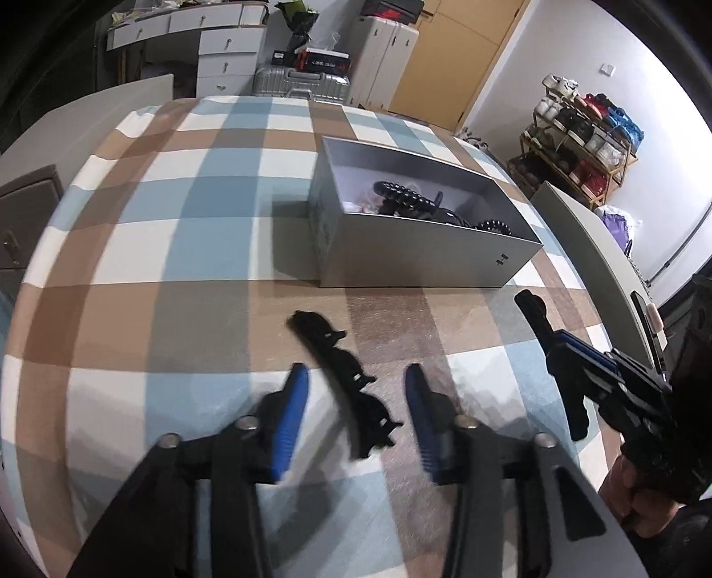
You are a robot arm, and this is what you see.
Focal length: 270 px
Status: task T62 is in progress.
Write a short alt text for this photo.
A gripper reaches towards a black object on a checked tablecloth, with an open grey box behind it.

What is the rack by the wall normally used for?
It is used for storing shoes.

Tell me how far into the scene the spot at pixel (363, 150) sits, measured from the camera. Tell me briefly.
Roughly 19.3 cm from the viewpoint.

Along the viewing direction, how far away is the silver-grey box located at (414, 249)? Use a full sentence.
The camera is 16.7 cm from the silver-grey box located at (414, 249).

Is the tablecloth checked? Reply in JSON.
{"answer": "yes"}

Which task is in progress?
Task T62

